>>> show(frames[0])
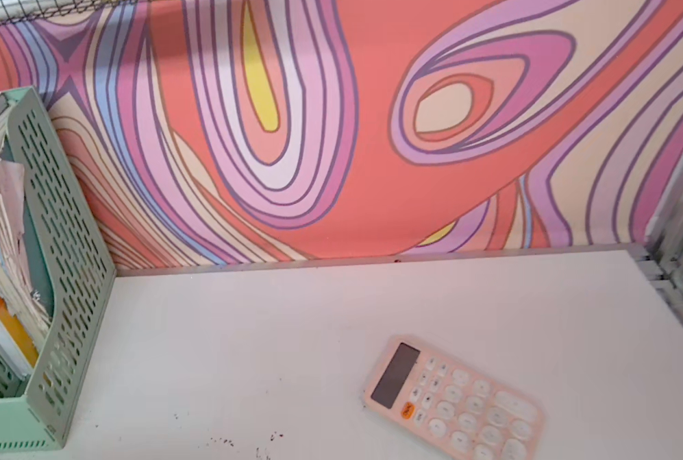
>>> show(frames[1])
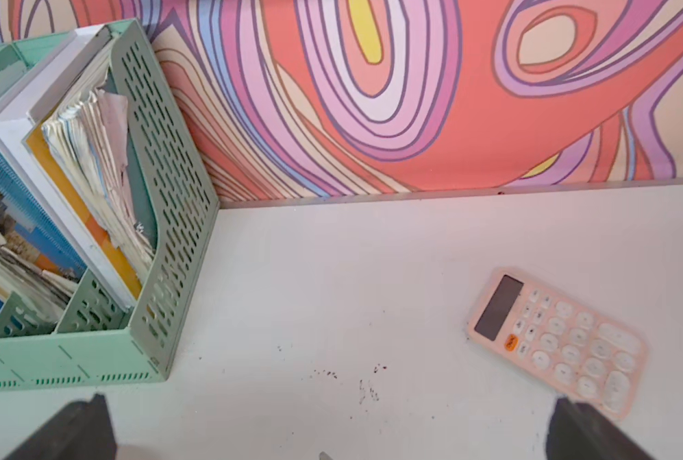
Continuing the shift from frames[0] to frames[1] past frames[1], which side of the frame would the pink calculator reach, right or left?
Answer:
right
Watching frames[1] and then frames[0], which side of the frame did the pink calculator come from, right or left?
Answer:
right
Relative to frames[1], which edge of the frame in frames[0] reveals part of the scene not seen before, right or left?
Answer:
right
